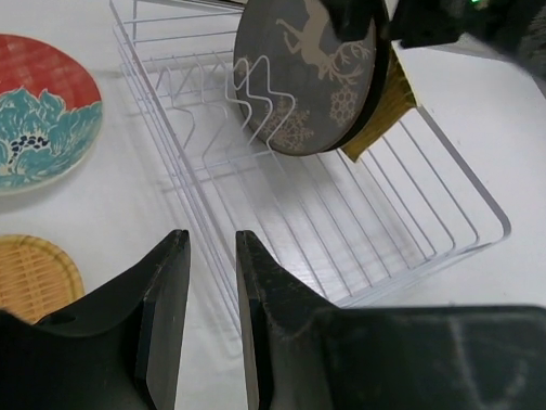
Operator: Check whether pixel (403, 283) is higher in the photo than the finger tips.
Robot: No.
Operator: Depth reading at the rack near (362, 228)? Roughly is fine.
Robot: Approximately 53 cm.
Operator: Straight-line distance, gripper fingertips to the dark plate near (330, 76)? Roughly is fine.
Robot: Approximately 34 cm.
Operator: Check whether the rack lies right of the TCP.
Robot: Yes.
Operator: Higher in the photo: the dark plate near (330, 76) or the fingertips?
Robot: The dark plate near (330, 76).
